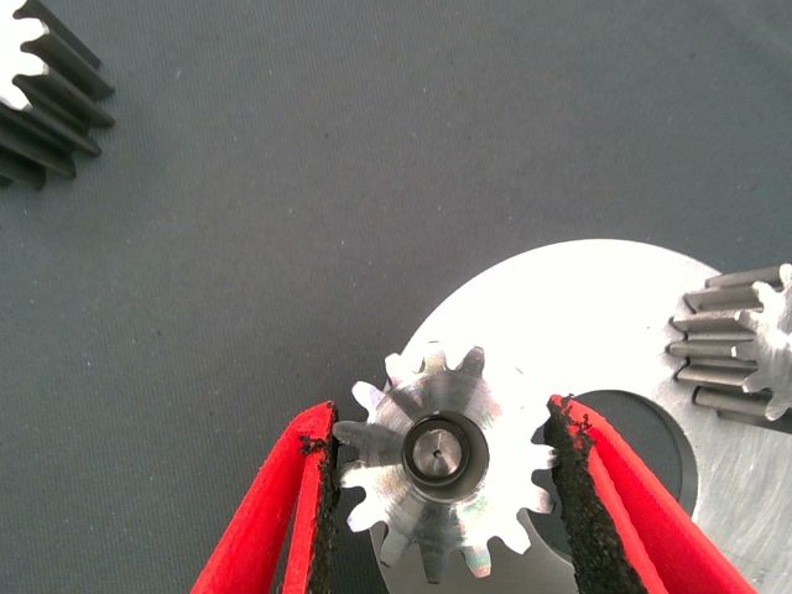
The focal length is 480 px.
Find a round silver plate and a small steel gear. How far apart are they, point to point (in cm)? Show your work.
Round silver plate: at (578, 312), depth ~ 14.0 cm
Small steel gear: at (449, 458), depth ~ 8.4 cm
Difference in the image plane ~ 4.9 cm
Depth difference = 14.0 - 8.4 = 5.6 cm
Straight-line distance = sqrt(difference in the image plane**2 + depth difference**2) = sqrt(4.9**2 + 5.6**2) = 7.4 cm
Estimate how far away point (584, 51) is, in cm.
15.6
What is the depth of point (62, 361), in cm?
14.1
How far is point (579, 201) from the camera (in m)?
0.15
